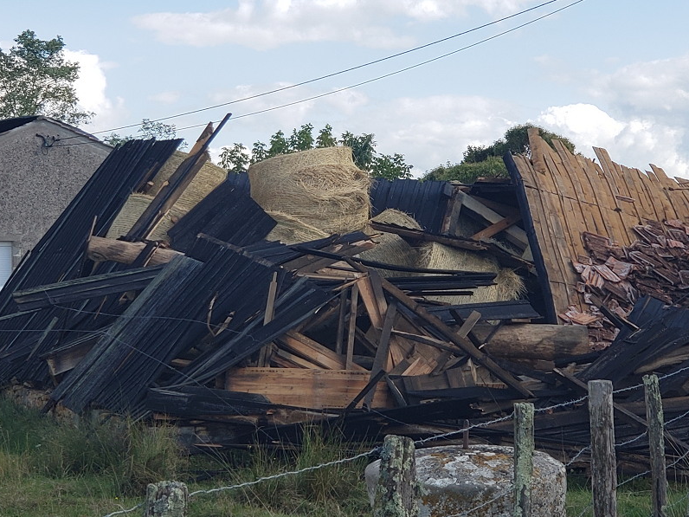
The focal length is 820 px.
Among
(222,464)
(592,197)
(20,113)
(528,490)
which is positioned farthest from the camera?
(20,113)

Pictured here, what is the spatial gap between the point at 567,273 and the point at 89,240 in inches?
267

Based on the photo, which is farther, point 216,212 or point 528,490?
point 216,212

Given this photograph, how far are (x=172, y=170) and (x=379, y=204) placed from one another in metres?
3.79

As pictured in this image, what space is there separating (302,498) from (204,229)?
682cm

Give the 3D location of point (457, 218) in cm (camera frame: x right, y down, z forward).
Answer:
(193, -68, 1389)

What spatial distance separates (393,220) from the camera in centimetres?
1332

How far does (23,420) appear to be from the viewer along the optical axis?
31.8 ft

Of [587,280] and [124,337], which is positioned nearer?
[124,337]

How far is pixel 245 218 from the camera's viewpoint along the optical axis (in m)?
12.9

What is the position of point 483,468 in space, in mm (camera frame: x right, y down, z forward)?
(933, 1413, 5475)

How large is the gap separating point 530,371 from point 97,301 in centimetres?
549

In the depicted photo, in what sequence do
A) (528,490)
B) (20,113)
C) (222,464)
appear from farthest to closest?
(20,113), (222,464), (528,490)

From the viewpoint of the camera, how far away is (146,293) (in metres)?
9.55

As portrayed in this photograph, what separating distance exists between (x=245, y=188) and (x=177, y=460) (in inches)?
320

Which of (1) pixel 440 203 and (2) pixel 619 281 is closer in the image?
(2) pixel 619 281

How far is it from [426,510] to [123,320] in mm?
5131

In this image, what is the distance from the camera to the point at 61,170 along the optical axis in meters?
26.1

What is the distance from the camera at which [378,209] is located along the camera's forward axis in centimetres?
1495

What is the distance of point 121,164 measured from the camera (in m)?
14.2

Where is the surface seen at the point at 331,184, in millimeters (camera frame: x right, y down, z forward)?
(-216, -1208, 13294)

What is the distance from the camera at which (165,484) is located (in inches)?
114

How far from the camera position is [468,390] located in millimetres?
7918
